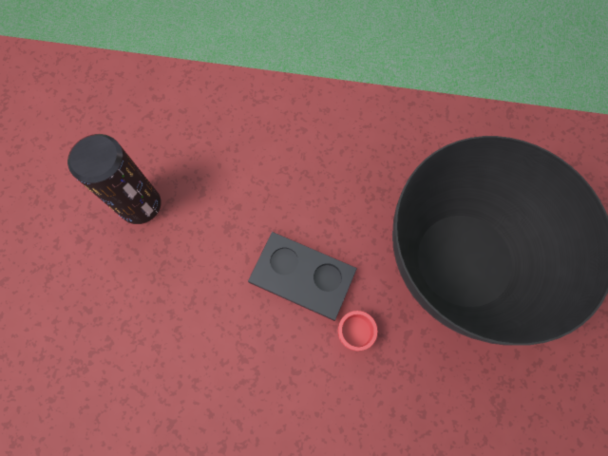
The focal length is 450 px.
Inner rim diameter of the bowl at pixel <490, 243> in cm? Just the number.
20.8
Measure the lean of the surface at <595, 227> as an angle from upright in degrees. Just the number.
7
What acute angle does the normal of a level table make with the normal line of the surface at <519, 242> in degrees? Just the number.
49
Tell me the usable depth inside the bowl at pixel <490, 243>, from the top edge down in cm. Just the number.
11.0
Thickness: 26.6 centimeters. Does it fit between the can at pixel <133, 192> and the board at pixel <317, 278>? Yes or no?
No.
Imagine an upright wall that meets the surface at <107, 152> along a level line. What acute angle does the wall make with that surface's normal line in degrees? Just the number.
0
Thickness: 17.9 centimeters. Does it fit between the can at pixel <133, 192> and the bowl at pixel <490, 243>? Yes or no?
Yes.
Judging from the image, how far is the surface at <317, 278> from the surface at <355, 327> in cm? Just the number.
7.1
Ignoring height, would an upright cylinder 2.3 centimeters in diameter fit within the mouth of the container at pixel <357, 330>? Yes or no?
Yes.
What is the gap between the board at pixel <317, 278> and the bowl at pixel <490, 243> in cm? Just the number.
5.4
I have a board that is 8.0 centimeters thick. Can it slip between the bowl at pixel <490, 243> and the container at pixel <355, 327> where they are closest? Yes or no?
No.
